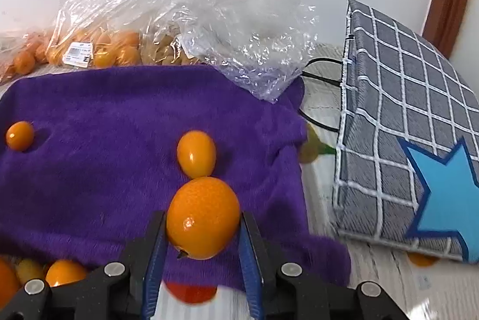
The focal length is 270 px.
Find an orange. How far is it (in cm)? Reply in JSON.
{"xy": [203, 215], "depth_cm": 10.4}
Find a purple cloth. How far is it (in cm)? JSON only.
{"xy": [99, 166], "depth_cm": 23.2}
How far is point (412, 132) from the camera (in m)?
0.22
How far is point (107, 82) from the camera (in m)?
0.29
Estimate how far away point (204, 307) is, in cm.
15.7
